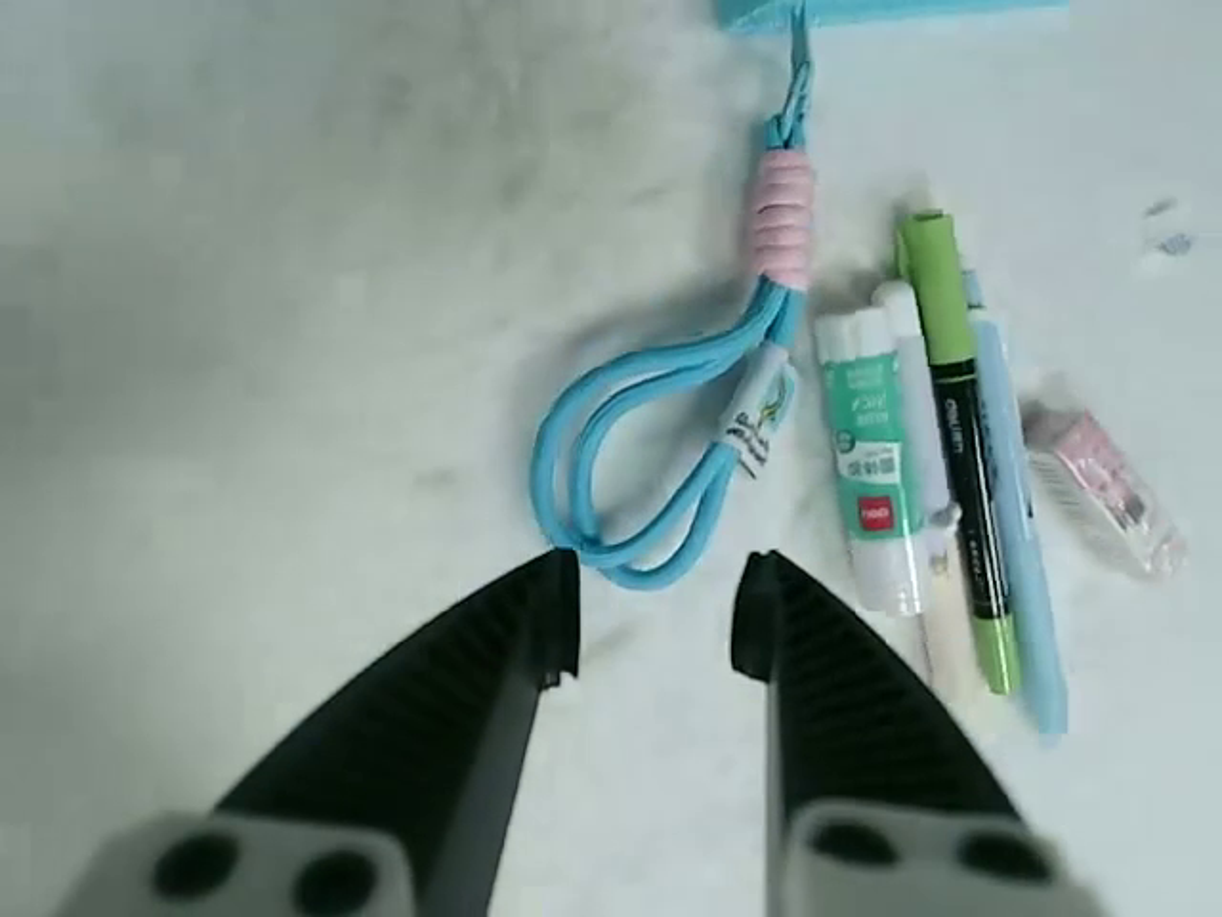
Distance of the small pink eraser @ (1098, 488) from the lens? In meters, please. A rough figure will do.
0.26 meters
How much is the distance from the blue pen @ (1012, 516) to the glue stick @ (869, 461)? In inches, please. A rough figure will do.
2 inches
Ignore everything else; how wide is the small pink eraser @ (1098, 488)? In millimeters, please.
24 millimeters
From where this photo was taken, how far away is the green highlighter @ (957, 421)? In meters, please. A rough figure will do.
0.24 meters
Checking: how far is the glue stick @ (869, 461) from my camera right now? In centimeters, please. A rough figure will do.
23 centimeters
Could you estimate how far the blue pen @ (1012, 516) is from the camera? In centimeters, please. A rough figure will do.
25 centimeters
